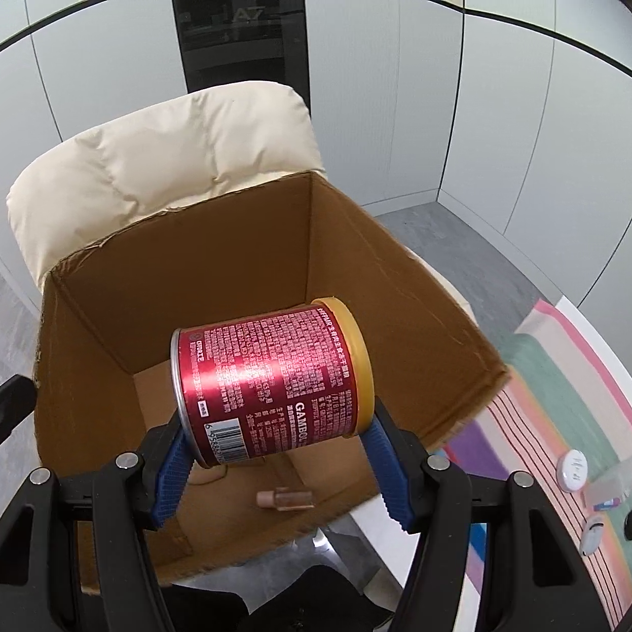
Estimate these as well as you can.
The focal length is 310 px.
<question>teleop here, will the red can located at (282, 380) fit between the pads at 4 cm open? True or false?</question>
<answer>False</answer>
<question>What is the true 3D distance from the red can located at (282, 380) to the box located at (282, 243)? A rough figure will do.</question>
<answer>29 cm</answer>
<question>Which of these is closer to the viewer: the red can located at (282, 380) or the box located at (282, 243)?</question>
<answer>The red can</answer>
